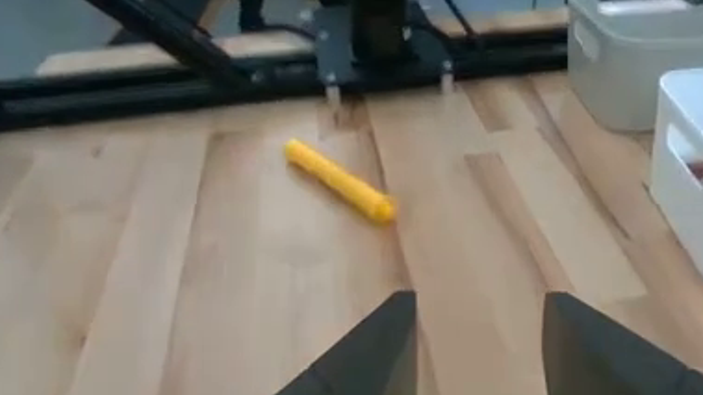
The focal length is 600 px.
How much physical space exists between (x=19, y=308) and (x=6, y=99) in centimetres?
28.4

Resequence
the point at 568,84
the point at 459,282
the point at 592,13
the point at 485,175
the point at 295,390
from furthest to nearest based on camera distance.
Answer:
the point at 568,84 > the point at 592,13 > the point at 485,175 > the point at 459,282 > the point at 295,390

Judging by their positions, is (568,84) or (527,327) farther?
(568,84)

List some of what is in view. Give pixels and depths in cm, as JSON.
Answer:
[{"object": "yellow marker", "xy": [342, 180], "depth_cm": 42.9}]

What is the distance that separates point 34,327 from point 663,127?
396mm

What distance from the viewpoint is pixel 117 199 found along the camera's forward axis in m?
0.465

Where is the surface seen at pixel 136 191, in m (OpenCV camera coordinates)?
(-0.156, -0.004, 0.469)

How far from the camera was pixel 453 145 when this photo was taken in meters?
0.482

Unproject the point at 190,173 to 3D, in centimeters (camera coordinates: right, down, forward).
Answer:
(-12.2, -1.8, 48.4)

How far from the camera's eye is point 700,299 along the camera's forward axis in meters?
0.321

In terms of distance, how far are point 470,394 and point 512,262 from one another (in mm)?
101

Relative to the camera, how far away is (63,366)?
33.6cm

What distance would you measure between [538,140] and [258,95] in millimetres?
258

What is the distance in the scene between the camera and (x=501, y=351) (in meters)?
0.309

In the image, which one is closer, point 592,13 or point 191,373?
point 191,373

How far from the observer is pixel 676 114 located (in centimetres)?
34.2

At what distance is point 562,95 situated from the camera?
0.534 metres

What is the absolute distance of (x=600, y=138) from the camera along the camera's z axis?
0.469 m
